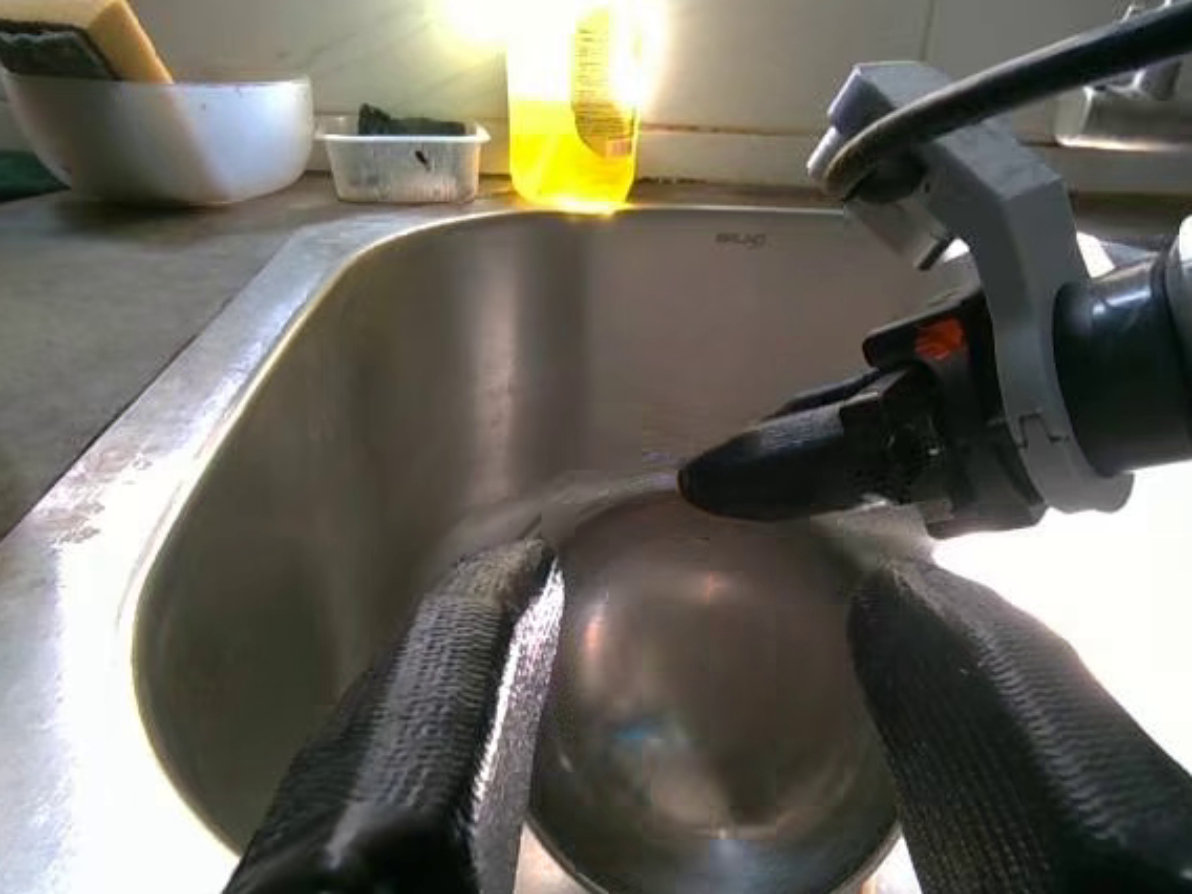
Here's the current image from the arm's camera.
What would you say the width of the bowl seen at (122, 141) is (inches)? 2.2
